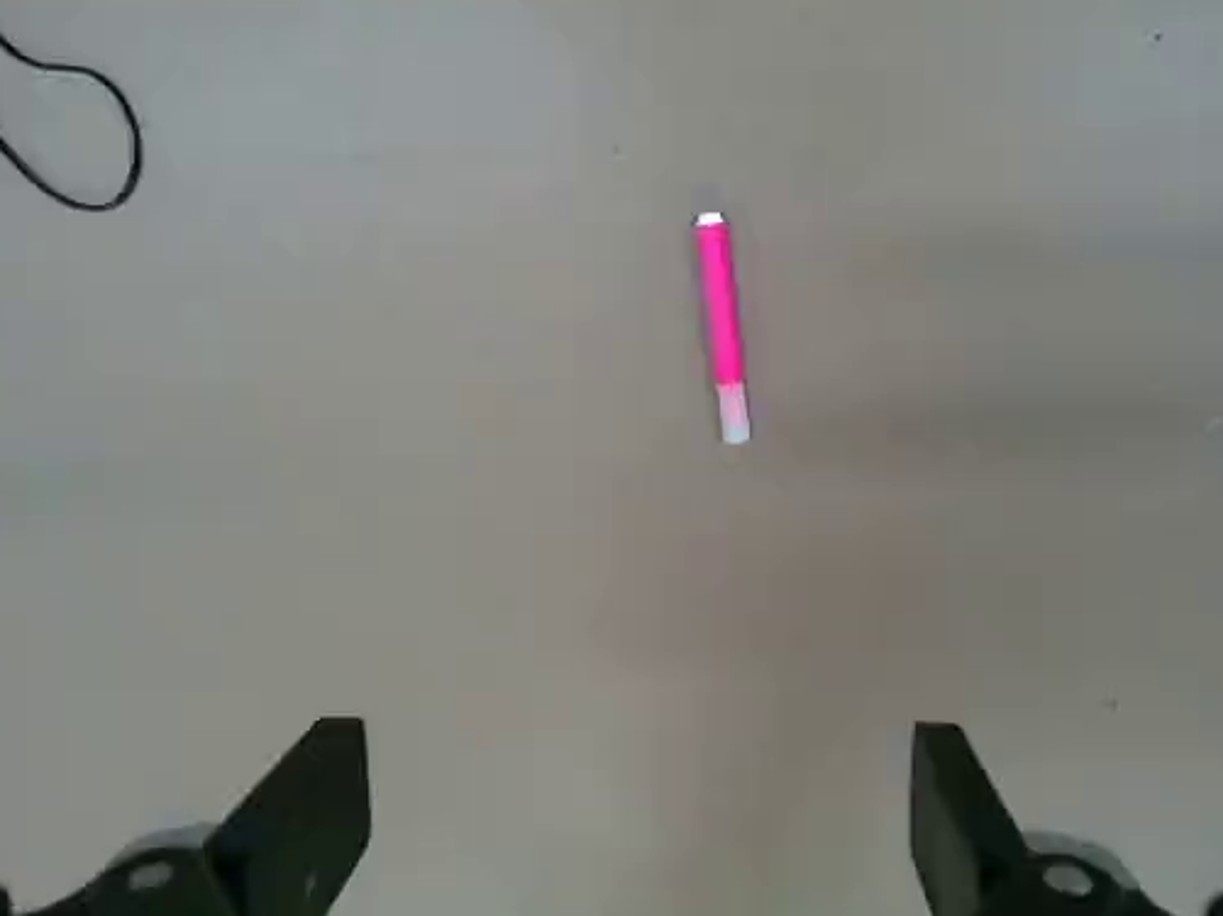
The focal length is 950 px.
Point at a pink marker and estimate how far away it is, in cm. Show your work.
Pixel: (721, 296)
Opposite edges: (711, 212), (737, 443)
Span in the image = √((737 − 711)² + (443 − 212)²) = 232 px
Actual span ≈ 13.4 cm
Depth = focal length × actual span ÷ span in the image = 950 × 13.4 ÷ 232 = 54.9 cm
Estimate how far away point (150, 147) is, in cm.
52.3
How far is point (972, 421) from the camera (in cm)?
56.3
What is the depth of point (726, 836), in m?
0.641
